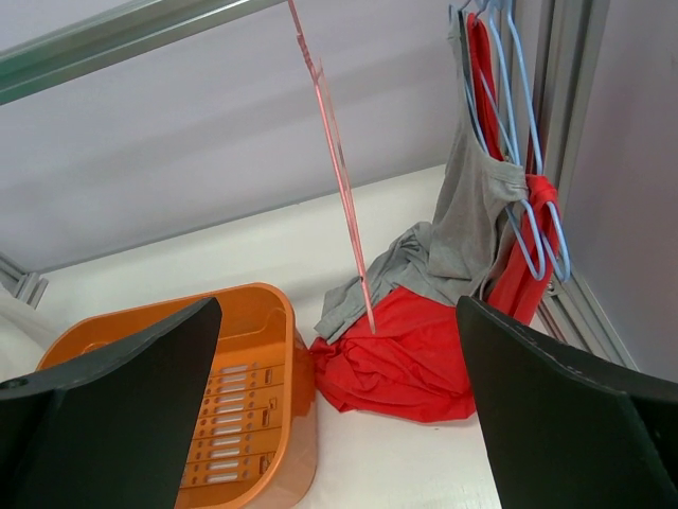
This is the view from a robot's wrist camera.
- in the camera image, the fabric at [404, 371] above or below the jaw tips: below
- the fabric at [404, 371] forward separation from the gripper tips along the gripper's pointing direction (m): 0.16
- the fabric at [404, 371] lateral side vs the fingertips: right
